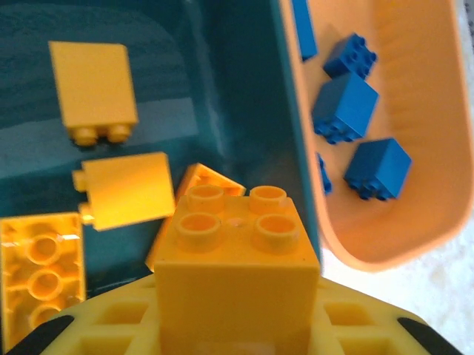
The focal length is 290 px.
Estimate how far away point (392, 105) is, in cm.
26.1
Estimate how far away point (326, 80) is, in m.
0.239
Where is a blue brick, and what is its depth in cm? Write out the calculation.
Pixel: (379, 166)
Endpoints: (365, 199), (393, 138)
Apparent size = sqrt((393 - 365)**2 + (199 - 138)**2) = 67 px
Physical size ~ 5.3 cm
Depth = focal length * physical size / apparent size = 290 * 5.3 / 67 = 22.9 cm
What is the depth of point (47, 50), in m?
0.154
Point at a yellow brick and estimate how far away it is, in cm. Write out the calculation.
Pixel: (92, 75)
Endpoints: (87, 43), (103, 135)
Apparent size = sqrt((103 - 87)**2 + (135 - 43)**2) = 93 px
Physical size ~ 4.3 cm
Depth = focal length * physical size / apparent size = 290 * 4.3 / 93 = 13.4 cm
